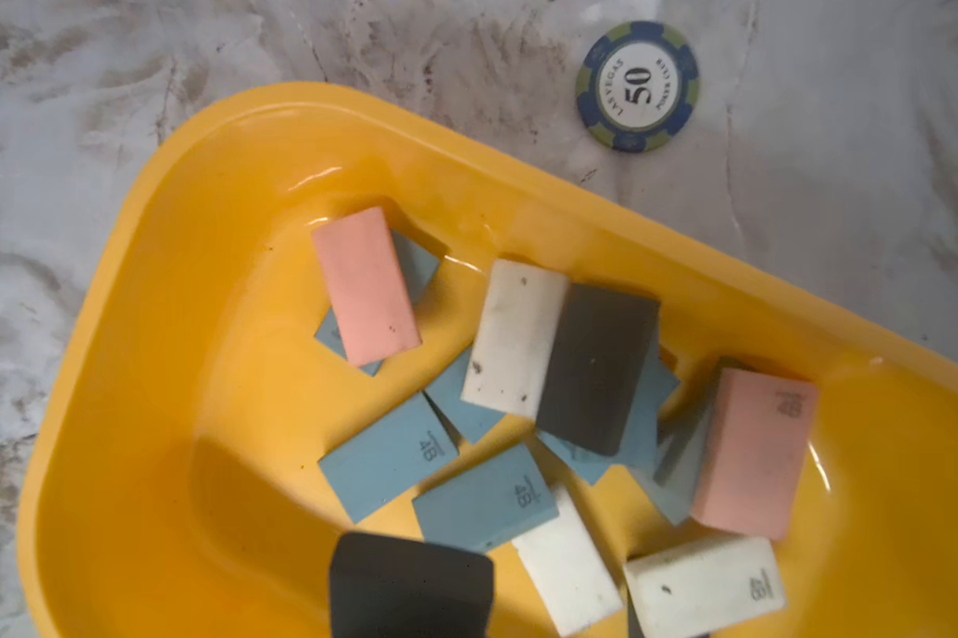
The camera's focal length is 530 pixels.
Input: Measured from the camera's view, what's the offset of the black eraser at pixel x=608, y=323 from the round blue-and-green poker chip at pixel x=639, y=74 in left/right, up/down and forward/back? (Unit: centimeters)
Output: 2.0cm to the left / 8.0cm down / 2.6cm back
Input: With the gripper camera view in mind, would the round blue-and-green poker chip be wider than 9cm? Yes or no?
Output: No
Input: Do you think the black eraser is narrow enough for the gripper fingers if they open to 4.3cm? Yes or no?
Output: Yes
